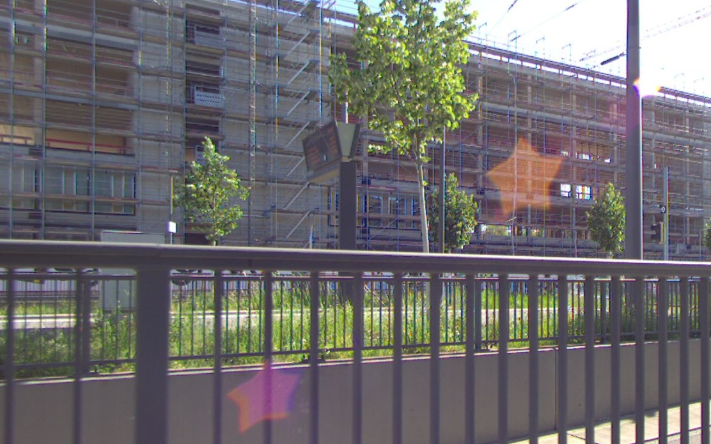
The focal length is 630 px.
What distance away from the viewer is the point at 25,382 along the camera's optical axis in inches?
248

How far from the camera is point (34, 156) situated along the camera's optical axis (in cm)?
3923

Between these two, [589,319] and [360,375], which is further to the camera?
[360,375]

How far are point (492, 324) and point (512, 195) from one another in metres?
52.6

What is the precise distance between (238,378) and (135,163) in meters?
36.6

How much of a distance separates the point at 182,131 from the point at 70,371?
38176 mm

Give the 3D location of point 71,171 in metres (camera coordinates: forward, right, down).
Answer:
(41.30, -17.26, -2.90)

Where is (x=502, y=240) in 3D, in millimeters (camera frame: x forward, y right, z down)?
(53855, 12894, 1504)

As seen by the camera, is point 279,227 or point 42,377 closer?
point 42,377

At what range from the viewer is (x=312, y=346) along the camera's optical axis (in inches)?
306

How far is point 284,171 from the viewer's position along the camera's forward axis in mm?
43740

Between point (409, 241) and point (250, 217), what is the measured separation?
40.3 ft

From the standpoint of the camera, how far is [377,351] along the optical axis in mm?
8458

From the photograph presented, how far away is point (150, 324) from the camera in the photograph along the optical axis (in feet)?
28.1

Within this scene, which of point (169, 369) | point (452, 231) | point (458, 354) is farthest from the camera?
point (452, 231)

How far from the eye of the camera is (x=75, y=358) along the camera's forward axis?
22.3 feet

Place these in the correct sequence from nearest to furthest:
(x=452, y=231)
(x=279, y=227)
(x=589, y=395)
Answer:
(x=589, y=395) < (x=452, y=231) < (x=279, y=227)

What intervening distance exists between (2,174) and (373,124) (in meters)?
36.1

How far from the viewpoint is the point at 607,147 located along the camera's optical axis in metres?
60.6

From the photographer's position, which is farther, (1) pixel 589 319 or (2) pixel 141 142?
(2) pixel 141 142

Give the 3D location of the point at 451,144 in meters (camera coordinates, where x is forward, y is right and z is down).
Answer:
(52.19, 8.00, -6.16)

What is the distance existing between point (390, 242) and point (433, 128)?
3991 centimetres

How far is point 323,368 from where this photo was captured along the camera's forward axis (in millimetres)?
7550
